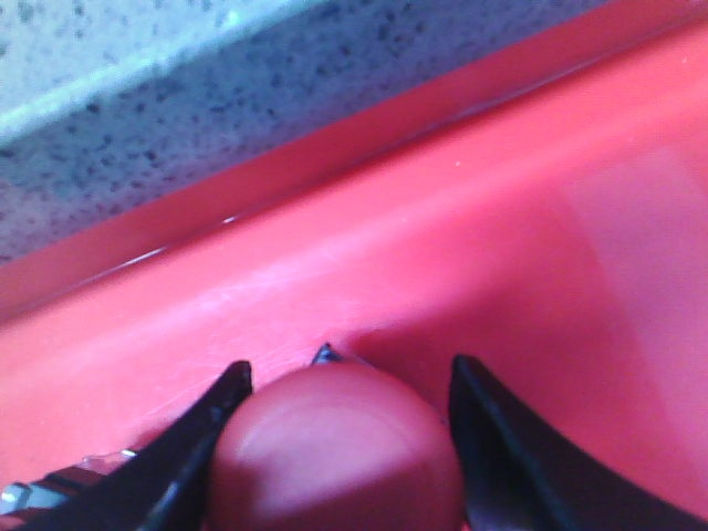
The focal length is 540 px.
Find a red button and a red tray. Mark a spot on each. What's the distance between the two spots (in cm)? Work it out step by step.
Red button: pixel (331, 453), depth ≈ 7.5 cm
Red tray: pixel (299, 266), depth ≈ 16.6 cm
Difference in the image plane ≈ 2.7 cm
Depth difference = 16.6 − 7.5 = 9.1 cm
Straight-line distance = √(difference in the image plane² + depth difference²) = √(2.7² + 9.1²) = 9.5 cm
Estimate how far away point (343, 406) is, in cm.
7.8
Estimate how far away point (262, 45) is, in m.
0.08
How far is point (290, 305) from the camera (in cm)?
16.4
